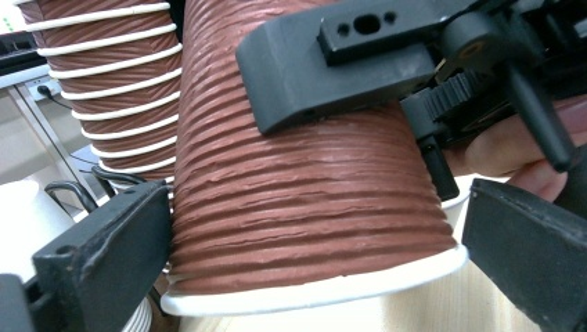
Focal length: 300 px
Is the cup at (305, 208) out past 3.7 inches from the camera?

no

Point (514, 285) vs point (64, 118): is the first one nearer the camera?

yes

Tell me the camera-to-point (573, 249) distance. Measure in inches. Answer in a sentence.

From the viewpoint of this photo, point (573, 249) is 2.5 inches away.

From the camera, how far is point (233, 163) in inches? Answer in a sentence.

The z-distance from the camera to point (233, 163) is 2.7 inches.

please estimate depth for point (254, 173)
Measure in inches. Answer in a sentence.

The camera sees point (254, 173) at a depth of 2.6 inches.

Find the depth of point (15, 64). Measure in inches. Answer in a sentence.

Point (15, 64) appears at a camera distance of 32.1 inches.

